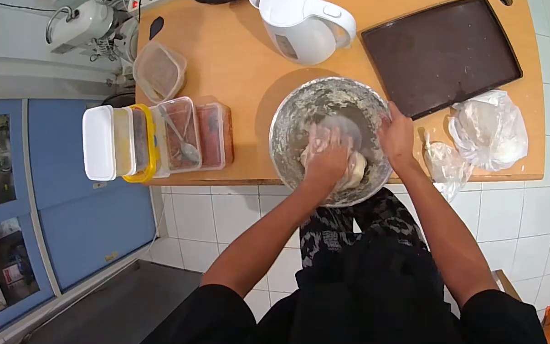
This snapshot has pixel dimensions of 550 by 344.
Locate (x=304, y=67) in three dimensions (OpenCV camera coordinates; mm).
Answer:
(69, -256, 653)

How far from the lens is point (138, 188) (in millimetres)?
1487

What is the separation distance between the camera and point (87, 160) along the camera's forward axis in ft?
1.695

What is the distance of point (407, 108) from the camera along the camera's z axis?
1.975 feet

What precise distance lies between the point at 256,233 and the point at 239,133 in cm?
32.4

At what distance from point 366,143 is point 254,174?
286 mm

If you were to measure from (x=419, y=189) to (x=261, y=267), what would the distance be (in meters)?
0.290

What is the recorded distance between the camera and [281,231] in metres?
0.466

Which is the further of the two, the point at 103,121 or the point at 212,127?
the point at 212,127

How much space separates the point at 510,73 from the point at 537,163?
248 millimetres

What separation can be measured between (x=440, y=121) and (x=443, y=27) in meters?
0.246

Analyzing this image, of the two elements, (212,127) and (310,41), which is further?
(212,127)

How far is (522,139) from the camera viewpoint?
472mm

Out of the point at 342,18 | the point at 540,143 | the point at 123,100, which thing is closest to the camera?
the point at 342,18

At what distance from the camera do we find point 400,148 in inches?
18.72

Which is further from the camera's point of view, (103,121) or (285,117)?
(285,117)

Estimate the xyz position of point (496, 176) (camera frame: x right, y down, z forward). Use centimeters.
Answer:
(54.9, 1.0, 53.9)

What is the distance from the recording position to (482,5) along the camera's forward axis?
0.471 m

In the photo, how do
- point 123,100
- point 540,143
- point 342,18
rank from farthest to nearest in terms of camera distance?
1. point 123,100
2. point 540,143
3. point 342,18

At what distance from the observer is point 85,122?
0.504m

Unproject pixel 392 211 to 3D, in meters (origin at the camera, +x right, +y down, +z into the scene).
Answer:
(0.401, 0.136, 0.895)

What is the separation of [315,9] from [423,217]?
39.0cm

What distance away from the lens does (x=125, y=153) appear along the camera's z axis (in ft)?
1.849
